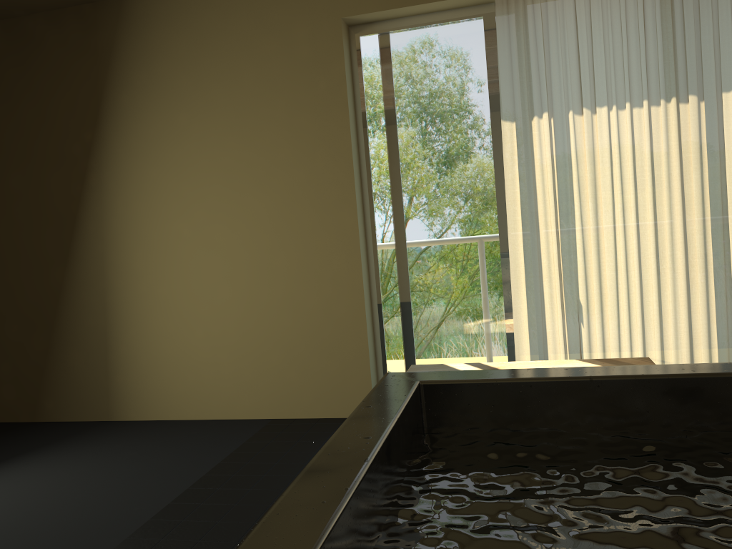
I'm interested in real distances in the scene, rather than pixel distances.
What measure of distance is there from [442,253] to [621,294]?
1.01 meters

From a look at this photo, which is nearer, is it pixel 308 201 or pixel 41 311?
pixel 308 201

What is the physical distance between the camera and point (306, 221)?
3.74 m

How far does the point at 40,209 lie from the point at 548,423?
3.85 meters

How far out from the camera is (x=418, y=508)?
1008 millimetres

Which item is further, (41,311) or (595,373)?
(41,311)

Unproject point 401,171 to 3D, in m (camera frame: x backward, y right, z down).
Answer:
(-3.76, 0.21, -0.56)

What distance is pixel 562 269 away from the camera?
3381 millimetres

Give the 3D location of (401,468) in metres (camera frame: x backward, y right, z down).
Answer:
(-1.12, 0.06, 0.36)

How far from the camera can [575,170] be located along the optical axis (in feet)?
11.0

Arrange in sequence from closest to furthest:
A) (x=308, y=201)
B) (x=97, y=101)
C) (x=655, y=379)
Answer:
1. (x=655, y=379)
2. (x=308, y=201)
3. (x=97, y=101)

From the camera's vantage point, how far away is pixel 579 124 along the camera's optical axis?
3.31 metres

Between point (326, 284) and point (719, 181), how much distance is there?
2151 millimetres

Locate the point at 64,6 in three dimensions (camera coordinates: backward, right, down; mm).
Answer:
(-3982, -1893, -1626)

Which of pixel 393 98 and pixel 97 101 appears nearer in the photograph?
pixel 393 98

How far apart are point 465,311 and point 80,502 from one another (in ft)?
7.23

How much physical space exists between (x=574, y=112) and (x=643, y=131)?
0.36 meters

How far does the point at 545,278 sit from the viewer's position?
3406 millimetres

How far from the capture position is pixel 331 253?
3715 mm

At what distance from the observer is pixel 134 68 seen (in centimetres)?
393

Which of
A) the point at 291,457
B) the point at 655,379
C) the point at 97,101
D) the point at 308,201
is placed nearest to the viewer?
the point at 655,379

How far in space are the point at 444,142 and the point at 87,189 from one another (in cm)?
228

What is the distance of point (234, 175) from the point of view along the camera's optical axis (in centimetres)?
382
